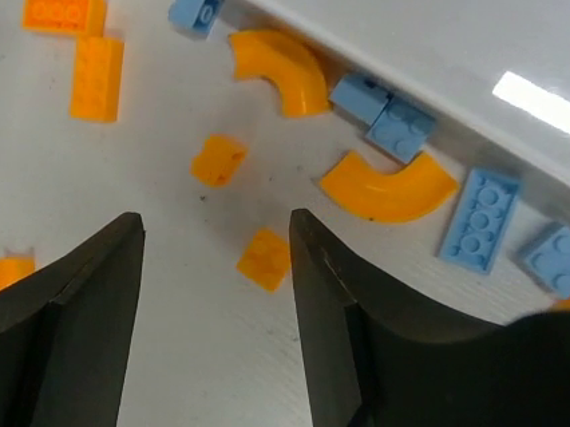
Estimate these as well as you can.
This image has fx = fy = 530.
Input: Wiping the photo from its right edge toward its left edge, which gets reached sooner, the light blue brick at pixel (486, 209) or the small orange block at pixel (265, 263)?
Output: The light blue brick
Input: Which way in the image should the small orange block at pixel (265, 263) be dragged so it ends up nearer the light blue brick at pixel (486, 209), left or right?
Output: Right
